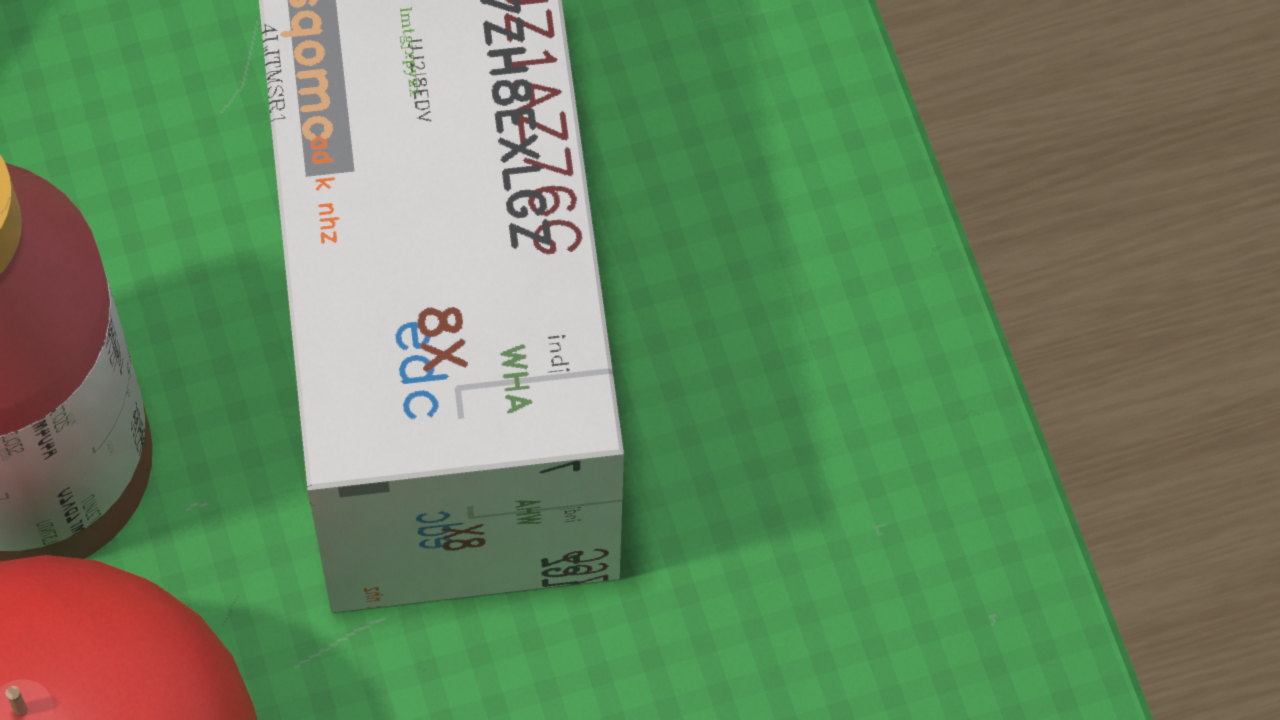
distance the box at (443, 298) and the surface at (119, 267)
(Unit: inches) About 4.3 in.
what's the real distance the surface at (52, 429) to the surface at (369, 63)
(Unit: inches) About 3.8 in.
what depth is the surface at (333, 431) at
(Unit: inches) About 26.3 in.
